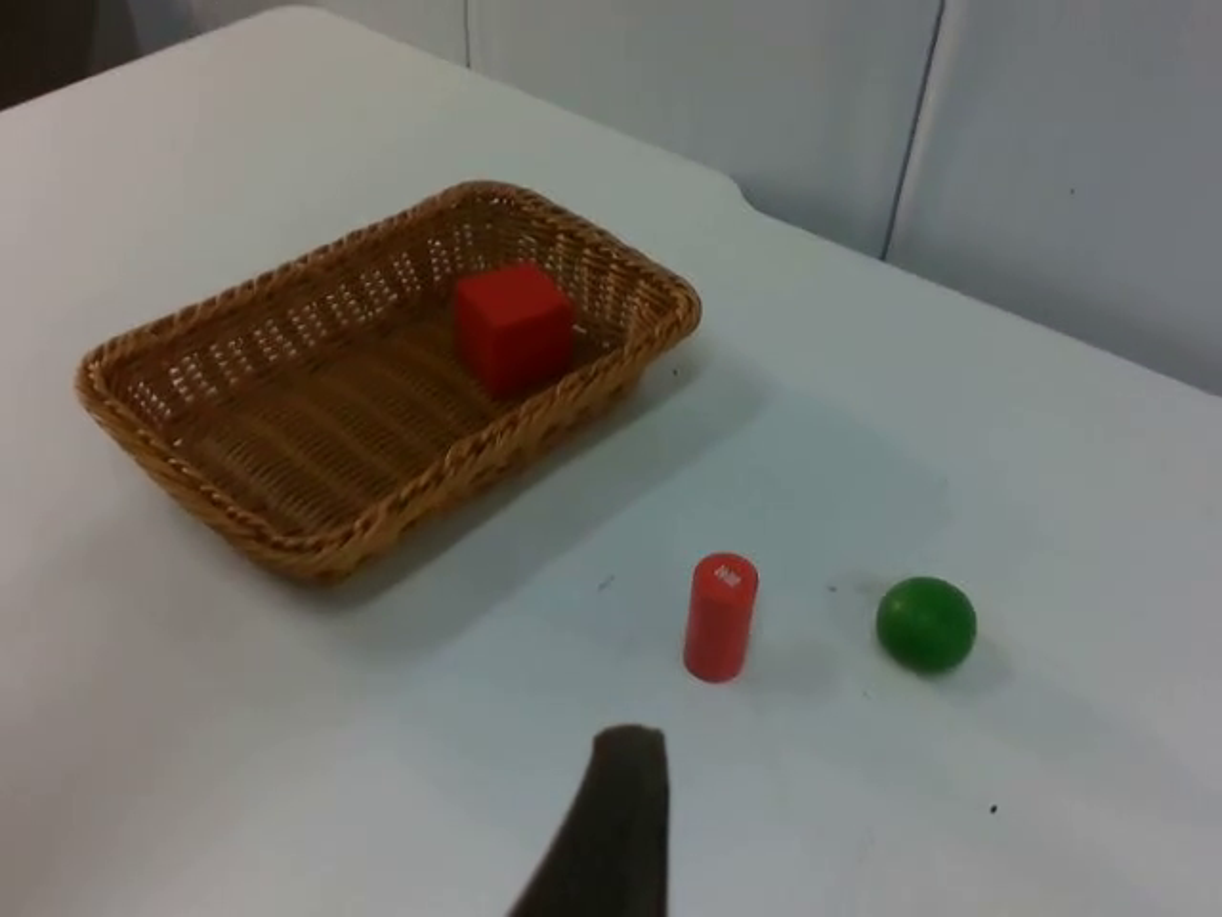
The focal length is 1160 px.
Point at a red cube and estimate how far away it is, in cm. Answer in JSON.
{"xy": [510, 314], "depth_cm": 63.6}
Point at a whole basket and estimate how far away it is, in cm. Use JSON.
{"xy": [302, 405], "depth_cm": 65.8}
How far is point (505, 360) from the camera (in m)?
0.644
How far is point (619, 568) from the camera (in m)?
0.594
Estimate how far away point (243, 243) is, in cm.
79.8
